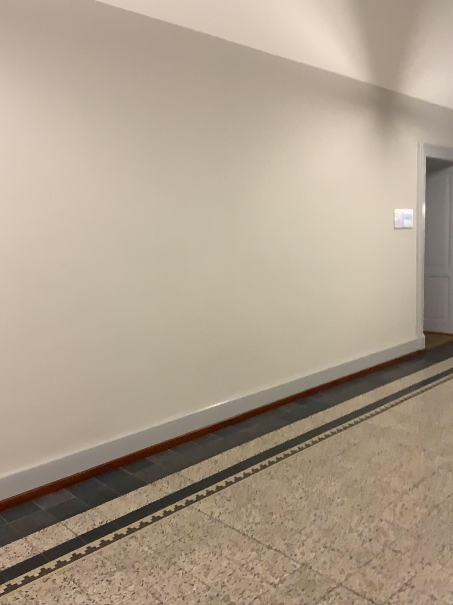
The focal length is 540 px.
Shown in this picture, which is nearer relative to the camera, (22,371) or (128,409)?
(22,371)

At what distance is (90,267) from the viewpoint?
3433 mm

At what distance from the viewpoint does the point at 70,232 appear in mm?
3319

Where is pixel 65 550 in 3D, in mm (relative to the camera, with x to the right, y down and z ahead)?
(-790, 1216, 2645)

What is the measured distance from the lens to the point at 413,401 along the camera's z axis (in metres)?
4.70

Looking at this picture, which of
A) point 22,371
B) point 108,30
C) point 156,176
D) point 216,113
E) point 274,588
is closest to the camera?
point 274,588

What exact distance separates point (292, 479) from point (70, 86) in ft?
9.12

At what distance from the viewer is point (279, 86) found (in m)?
4.58

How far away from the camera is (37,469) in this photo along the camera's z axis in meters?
3.23

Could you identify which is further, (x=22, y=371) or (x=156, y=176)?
(x=156, y=176)

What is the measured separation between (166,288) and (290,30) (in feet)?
8.36

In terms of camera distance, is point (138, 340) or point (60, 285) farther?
point (138, 340)

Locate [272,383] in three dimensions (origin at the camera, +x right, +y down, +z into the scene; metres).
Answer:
(0.41, 0.72, 4.73)

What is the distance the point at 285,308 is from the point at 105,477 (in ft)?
7.04

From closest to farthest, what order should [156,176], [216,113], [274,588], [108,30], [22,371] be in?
[274,588] → [22,371] → [108,30] → [156,176] → [216,113]

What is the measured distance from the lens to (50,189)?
3203 millimetres

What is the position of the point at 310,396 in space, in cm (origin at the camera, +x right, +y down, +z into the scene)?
(78, 88, 500)

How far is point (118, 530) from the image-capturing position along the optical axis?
9.23 feet

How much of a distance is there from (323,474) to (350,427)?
2.95 feet

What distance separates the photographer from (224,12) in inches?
160

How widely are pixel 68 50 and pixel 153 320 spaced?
181 centimetres

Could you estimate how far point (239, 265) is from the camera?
173 inches

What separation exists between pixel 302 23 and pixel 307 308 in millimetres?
2522
